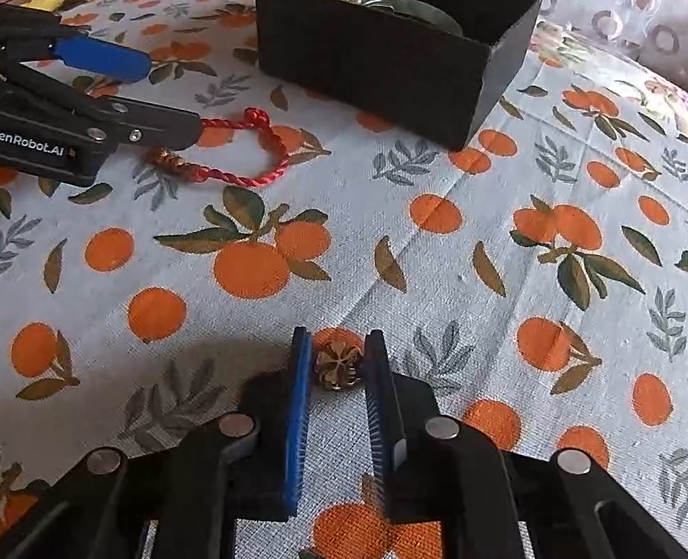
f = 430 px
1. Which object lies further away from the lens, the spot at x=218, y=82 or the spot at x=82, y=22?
spot at x=82, y=22
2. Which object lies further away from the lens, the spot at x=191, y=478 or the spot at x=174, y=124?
spot at x=174, y=124
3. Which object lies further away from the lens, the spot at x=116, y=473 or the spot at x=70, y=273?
spot at x=70, y=273
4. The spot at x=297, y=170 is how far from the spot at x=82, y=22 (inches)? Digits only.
11.4
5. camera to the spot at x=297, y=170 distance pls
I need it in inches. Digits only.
7.0
